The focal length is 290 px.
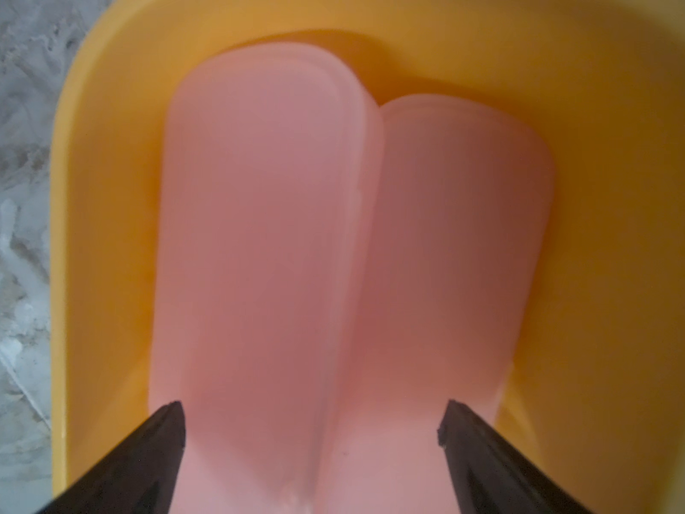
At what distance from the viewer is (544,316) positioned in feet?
0.368

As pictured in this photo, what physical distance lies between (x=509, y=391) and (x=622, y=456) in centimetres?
4.3

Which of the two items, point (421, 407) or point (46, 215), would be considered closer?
point (421, 407)

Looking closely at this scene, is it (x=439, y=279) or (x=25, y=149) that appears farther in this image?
(x=25, y=149)

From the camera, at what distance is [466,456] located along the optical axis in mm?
86

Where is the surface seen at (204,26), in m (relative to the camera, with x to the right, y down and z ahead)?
(-0.036, -0.056, 0.072)

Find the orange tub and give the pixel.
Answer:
[622,223]

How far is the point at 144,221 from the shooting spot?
3.69 inches

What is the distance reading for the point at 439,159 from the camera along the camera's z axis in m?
0.102

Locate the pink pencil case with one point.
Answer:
(258, 249)

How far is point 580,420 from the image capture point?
0.312 feet

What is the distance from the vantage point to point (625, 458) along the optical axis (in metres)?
0.080

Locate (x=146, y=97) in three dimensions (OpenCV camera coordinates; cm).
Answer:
(-5.8, -4.4, 8.0)

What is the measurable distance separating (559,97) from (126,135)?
4.91 inches

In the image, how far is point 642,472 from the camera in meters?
0.076

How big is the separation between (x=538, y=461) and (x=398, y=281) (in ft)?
0.246

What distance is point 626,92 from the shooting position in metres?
0.074
